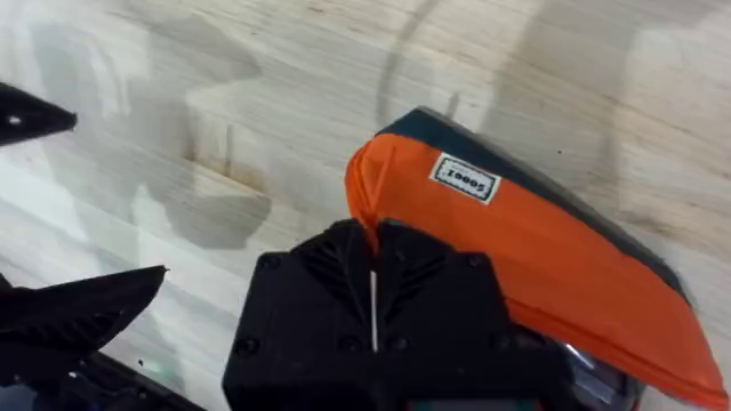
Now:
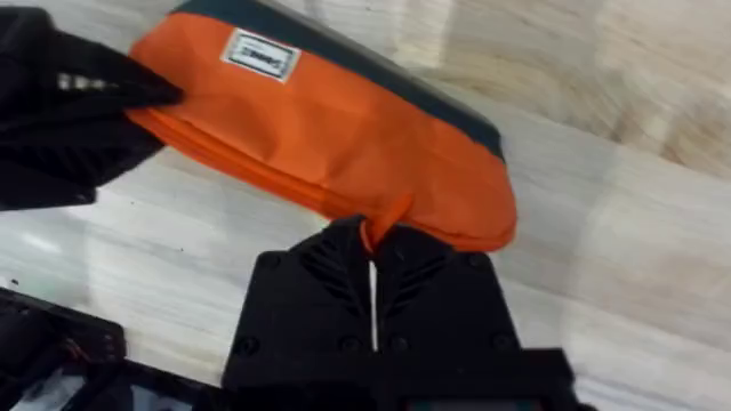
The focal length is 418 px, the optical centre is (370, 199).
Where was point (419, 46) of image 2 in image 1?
[609, 189]
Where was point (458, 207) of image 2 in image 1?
[692, 365]
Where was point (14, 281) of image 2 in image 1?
[140, 361]
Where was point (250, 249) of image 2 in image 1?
hidden
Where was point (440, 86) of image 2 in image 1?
[626, 226]
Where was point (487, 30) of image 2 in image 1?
[684, 180]
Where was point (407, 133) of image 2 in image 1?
[627, 279]
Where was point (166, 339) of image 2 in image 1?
out of view
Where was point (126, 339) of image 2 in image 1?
out of view
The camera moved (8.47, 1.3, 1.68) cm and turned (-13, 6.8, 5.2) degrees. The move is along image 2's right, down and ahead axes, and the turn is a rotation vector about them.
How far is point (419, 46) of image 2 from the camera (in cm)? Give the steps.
Match in image 1: (609, 189)
Lens distortion: small
With the camera's turn undone = (609, 189) rotated by (13, -6.8, -5.2) degrees = (548, 76)
Disparity in x = 548 - 419 = 129 px
Pixels from centre = 548 - 370 = 178 px
Depth = (focal length · move right - pixels from centre · move ahead) / disparity = (418 · 8.47 - 178 · 1.68) / 129 = (3540.46 - 299.04) / 129 = 3241.42 / 129 = 25.1 cm
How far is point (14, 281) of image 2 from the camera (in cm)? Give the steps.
Match in image 1: (140, 361)
Lens distortion: small
With the camera's turn undone = (140, 361) rotated by (13, -6.8, -5.2) degrees = (101, 289)
Disparity in x = 101 - 14 = 87 px
Pixels from centre = 101 - 370 = -269 px
Depth = (focal length · move right - pixels from centre · move ahead) / disparity = (418 · 8.47 - (-269) · 1.68) / 87 = (3540.46 - (-451.92)) / 87 = 3992.38 / 87 = 45.9 cm
